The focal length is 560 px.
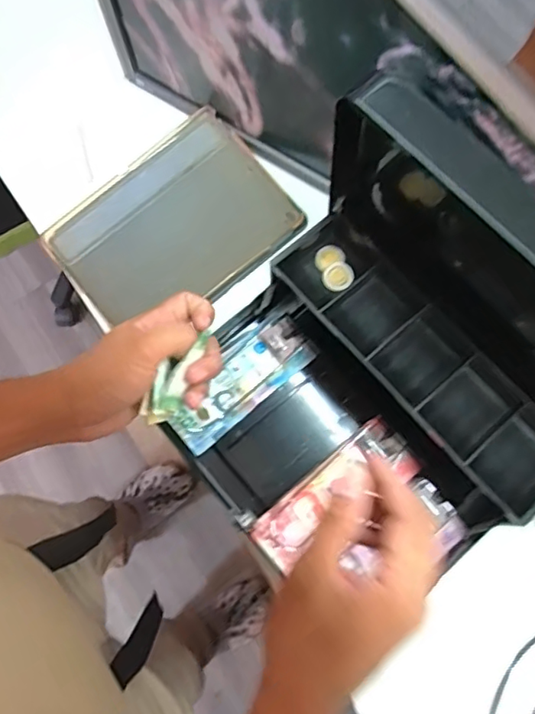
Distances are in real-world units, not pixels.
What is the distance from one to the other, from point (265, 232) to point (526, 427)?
33.9cm

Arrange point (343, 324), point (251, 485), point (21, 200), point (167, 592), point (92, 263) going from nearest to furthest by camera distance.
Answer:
point (343, 324) → point (251, 485) → point (92, 263) → point (21, 200) → point (167, 592)

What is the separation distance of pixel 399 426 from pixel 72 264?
385 mm

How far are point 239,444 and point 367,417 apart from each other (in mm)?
130

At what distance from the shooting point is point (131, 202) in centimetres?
62.7

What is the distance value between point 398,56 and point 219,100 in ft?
0.864

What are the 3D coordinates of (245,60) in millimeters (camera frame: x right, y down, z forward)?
(-20, -276, 524)

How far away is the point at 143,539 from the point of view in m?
1.271

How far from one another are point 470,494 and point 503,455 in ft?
0.204

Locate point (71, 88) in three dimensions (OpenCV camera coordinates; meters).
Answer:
(-0.223, -0.306, 0.643)

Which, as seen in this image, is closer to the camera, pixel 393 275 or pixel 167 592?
pixel 393 275

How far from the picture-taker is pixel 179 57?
0.587 metres

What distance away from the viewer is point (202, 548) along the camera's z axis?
1.257m

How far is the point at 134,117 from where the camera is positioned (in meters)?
0.711

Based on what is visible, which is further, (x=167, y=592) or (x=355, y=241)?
(x=167, y=592)

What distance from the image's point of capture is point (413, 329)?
0.497 m

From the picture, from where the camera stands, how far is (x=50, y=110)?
64.8 cm

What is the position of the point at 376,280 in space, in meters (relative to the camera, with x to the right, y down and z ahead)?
(0.099, -0.070, 0.515)

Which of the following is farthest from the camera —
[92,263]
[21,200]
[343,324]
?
[21,200]

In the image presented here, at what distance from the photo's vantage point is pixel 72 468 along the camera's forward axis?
131.9 centimetres

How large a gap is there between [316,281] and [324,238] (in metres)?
0.042

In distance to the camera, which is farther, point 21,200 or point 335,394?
point 21,200

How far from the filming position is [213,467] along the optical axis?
56.4 centimetres
